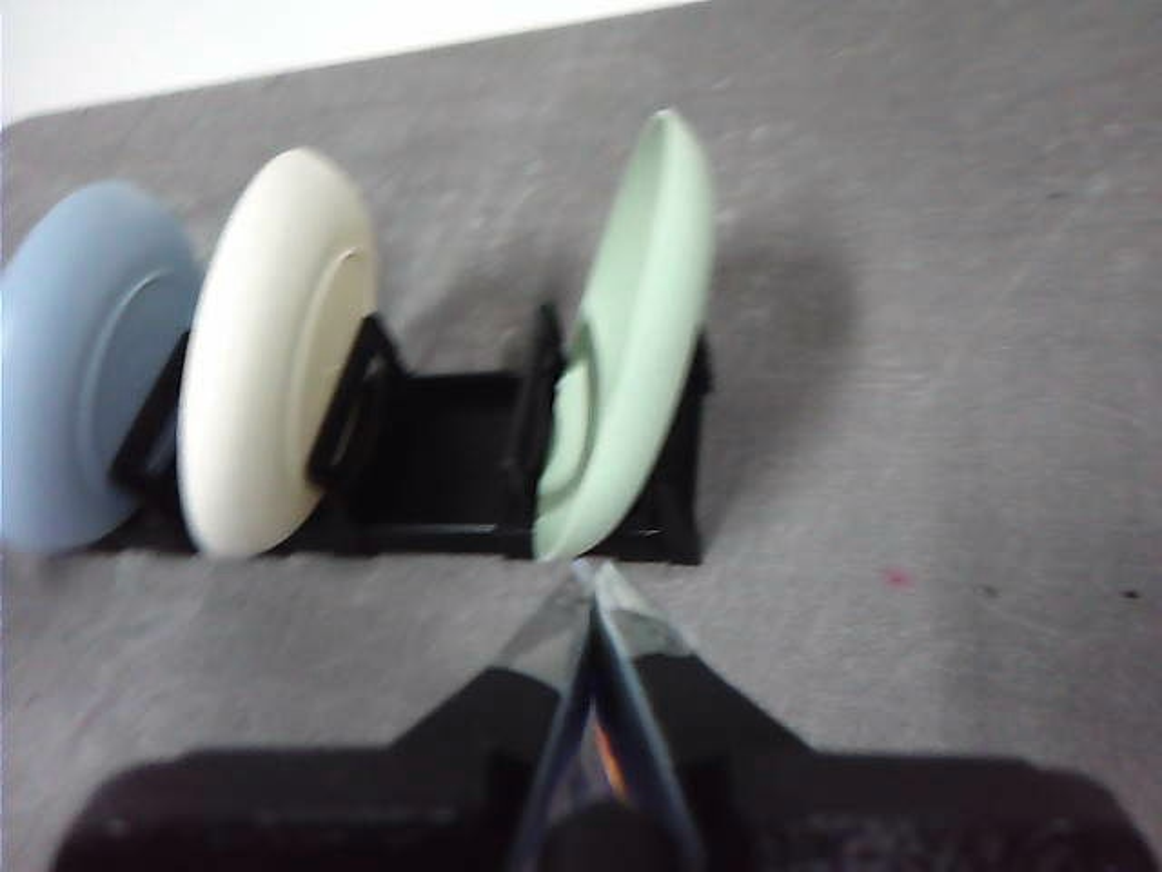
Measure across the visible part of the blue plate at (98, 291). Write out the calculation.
Physical size ≈ 18.2 cm
Edges: (21, 549), (130, 186)
Apparent size = sqrt((130 - 21)^2 + (549 - 186)^2) = 379 px
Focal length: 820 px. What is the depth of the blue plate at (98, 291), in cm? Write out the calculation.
Distance from the camera = focal length * physical size / apparent size = 820 * 18.2 / 379 = 39.4 cm
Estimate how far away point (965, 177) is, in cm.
48.7
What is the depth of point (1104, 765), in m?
0.300
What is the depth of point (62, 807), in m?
0.390
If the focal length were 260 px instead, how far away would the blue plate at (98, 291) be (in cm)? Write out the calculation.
Distance from the camera = focal length * physical size / apparent size = 260 * 18.2 / 379 = 12.5 cm
